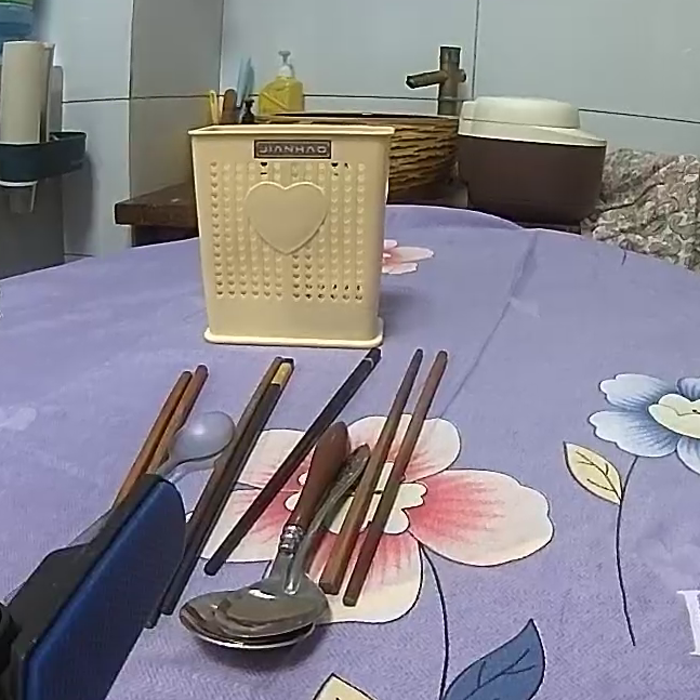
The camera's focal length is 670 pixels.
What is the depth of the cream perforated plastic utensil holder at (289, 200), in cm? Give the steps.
True size ~ 13.0 cm
Edges: (200, 232), (382, 236)
Apparent size = sqrt((382 - 200)**2 + (236 - 232)**2) = 182 px
Depth = focal length * true size / apparent size = 670 * 13.0 / 182 = 47.9 cm
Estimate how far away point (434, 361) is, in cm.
45.9
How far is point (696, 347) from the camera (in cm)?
50.1
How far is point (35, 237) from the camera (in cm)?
104.2
